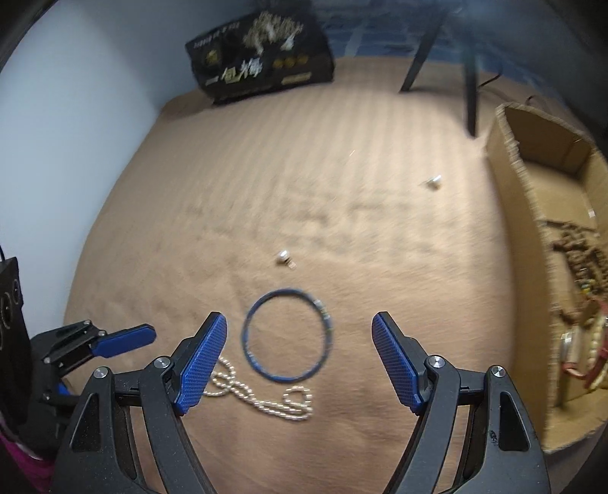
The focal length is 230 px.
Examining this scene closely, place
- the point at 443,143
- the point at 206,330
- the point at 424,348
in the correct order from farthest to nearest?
1. the point at 443,143
2. the point at 424,348
3. the point at 206,330

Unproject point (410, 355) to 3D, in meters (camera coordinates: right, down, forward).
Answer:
(0.042, 0.039, 0.075)

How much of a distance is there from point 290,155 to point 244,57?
22.0 cm

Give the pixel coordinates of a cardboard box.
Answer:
[532,243]

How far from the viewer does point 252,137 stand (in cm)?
27.4

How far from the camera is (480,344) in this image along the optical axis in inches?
4.48

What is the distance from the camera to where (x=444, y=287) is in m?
0.139

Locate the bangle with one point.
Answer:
(288, 334)

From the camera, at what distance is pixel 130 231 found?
0.941ft

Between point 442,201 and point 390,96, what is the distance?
17.7cm

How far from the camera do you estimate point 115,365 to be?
8.02 inches

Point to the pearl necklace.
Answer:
[258,404]

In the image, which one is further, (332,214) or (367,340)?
(332,214)

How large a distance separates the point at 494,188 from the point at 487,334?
0.129 metres

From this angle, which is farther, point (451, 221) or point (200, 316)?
point (200, 316)

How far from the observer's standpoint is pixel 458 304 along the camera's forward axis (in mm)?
131

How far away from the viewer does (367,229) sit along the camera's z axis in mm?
176

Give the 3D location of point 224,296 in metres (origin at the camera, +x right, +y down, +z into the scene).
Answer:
(-0.064, 0.038, 0.191)

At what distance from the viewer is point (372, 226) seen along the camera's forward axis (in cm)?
17.6

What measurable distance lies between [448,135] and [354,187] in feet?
0.432
